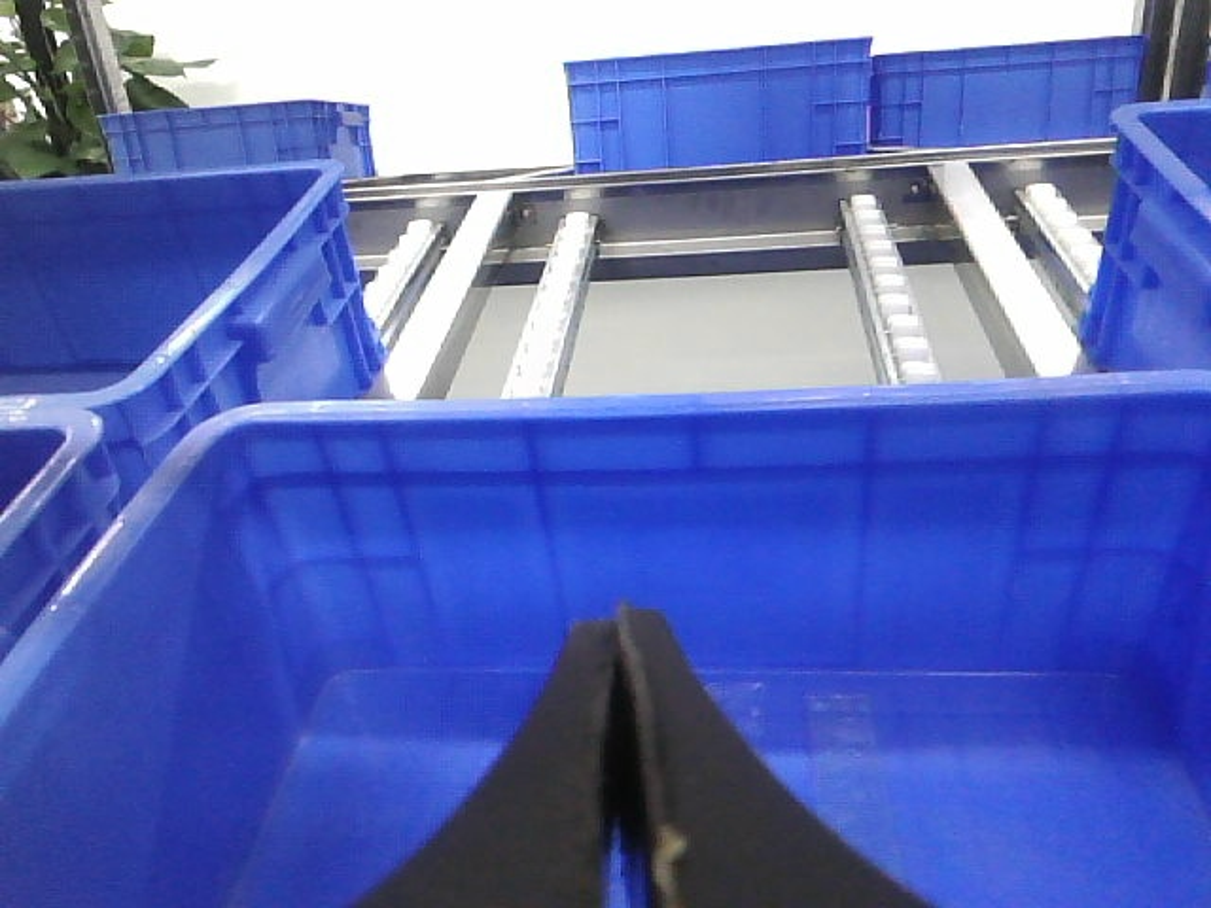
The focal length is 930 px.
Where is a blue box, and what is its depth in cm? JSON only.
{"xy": [780, 103], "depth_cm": 134.1}
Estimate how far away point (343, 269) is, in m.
0.672
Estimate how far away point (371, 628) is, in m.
0.470
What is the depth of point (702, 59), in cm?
132.9
